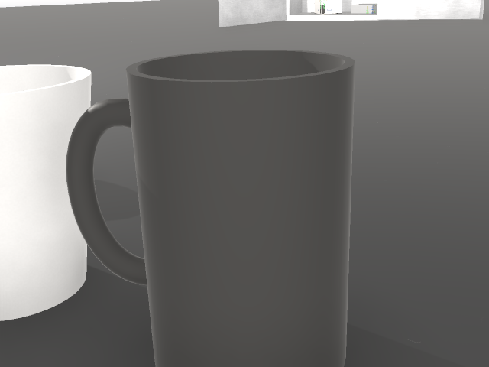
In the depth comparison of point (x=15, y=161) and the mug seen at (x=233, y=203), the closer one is the mug seen at (x=233, y=203).
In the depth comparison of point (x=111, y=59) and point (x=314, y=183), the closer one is point (x=314, y=183).
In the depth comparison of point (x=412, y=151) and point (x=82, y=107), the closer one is point (x=82, y=107).
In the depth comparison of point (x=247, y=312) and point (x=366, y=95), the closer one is point (x=247, y=312).
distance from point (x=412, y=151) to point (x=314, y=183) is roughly 0.30 m
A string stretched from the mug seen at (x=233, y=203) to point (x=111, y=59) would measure 0.95 m.
